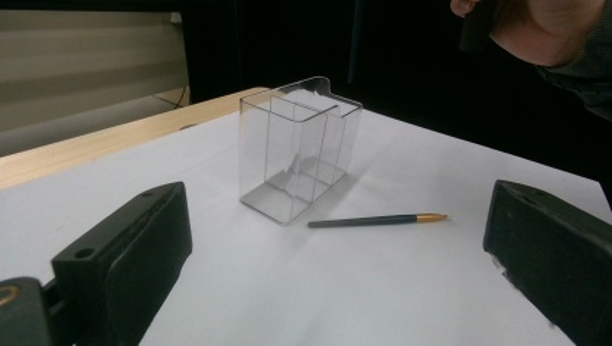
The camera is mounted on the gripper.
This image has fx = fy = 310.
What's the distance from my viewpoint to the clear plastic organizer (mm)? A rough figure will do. 237
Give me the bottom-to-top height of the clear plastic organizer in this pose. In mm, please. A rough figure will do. 100
